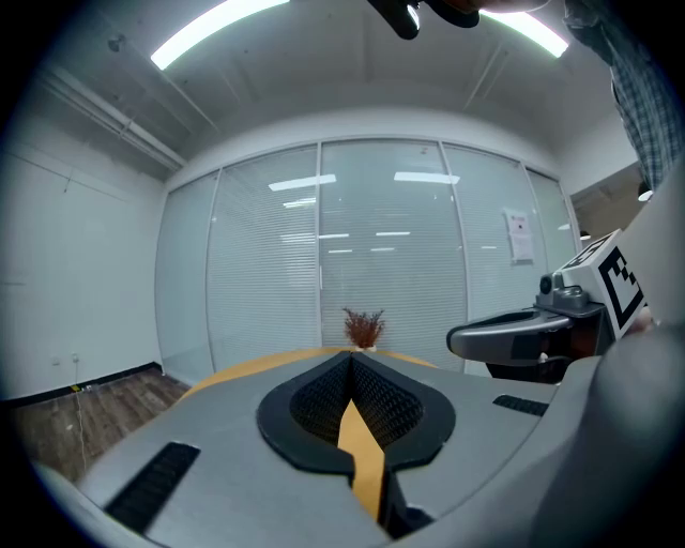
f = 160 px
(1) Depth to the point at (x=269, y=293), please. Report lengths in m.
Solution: 1.097 metres
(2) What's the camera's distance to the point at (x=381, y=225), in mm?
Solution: 1076 millimetres
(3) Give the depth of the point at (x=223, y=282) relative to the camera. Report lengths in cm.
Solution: 113.4 centimetres
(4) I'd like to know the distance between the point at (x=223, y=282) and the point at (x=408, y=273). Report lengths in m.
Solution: 1.426 metres
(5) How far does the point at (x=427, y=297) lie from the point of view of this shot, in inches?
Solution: 39.9 inches
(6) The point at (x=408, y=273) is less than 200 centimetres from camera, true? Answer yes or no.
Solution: yes
